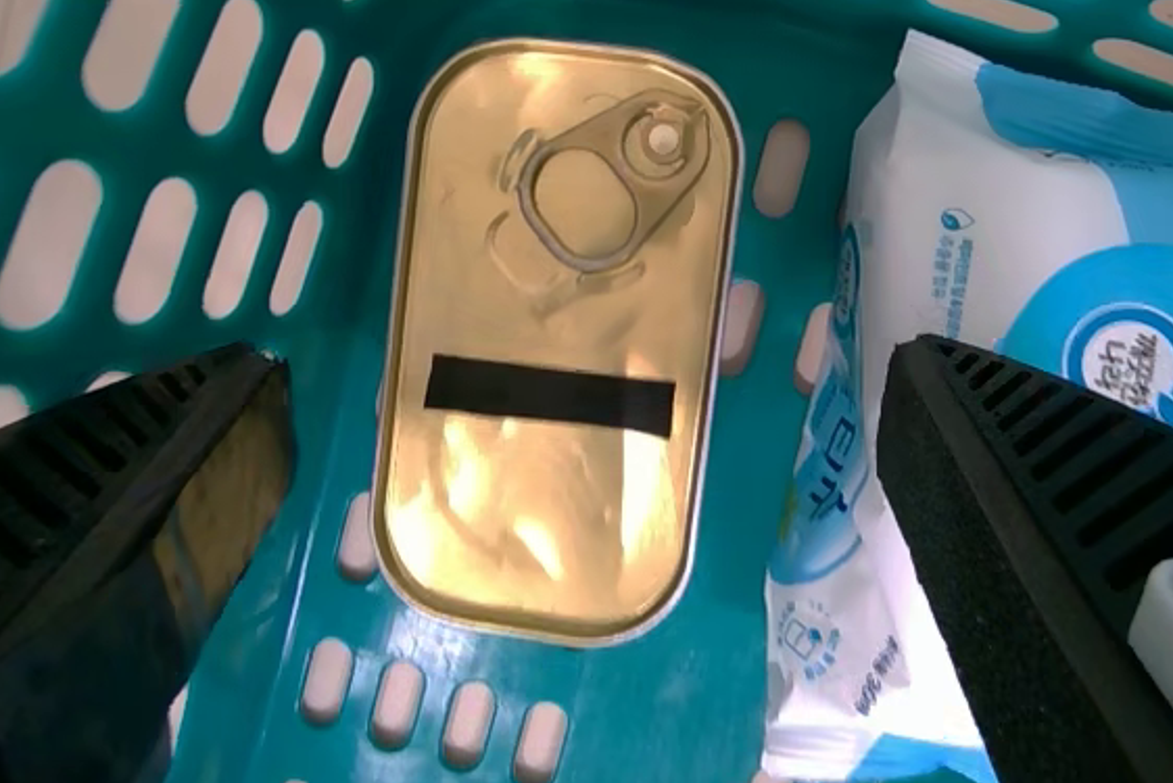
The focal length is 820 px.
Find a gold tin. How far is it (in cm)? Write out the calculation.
Location: (549, 525)
Edge pixels: (520, 636), (588, 45)
Span in the image = sqrt((588 - 520)**2 + (636 - 45)**2) = 595 px
Real span ~ 10.1 cm
Depth = focal length * real span / span in the image = 820 * 10.1 / 595 = 13.9 cm
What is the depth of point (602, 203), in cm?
13.7
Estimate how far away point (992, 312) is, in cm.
13.4
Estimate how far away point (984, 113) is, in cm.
15.0
